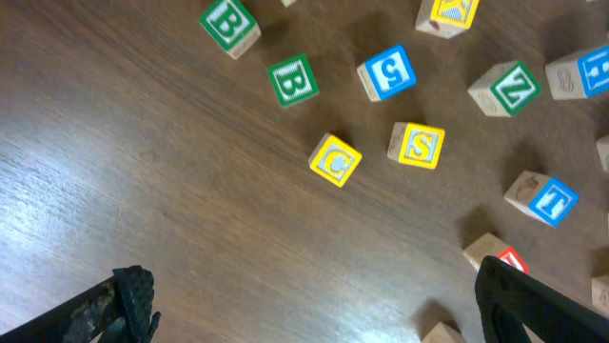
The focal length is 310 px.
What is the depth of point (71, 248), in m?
0.276
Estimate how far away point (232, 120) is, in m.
0.257
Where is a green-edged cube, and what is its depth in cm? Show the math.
Pixel: (290, 74)
Edges: (285, 61), (301, 100)
Size in the image = sqrt((301 - 285)**2 + (100 - 61)**2) = 42 px
Real size ~ 2.9 cm
Depth = focal length * real size / size in the image = 310 * 2.9 / 42 = 21.4 cm
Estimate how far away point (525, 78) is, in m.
0.226
